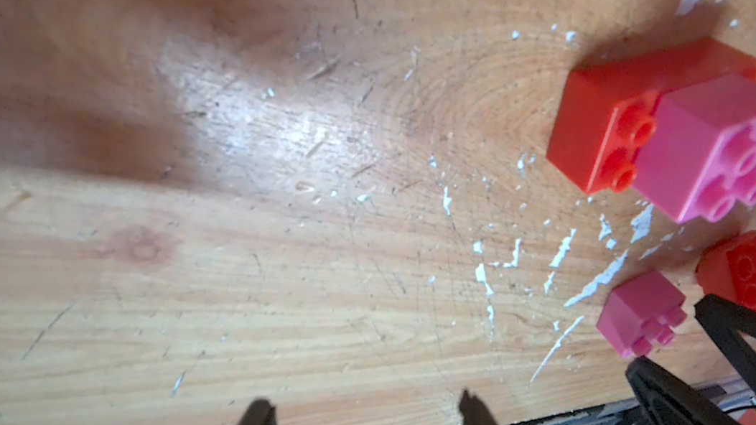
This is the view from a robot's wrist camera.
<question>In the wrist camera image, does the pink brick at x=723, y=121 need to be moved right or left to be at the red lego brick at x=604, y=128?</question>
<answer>left</answer>
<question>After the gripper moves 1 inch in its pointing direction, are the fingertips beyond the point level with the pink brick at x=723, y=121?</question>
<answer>no</answer>
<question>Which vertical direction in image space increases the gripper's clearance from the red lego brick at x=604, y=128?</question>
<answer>down</answer>
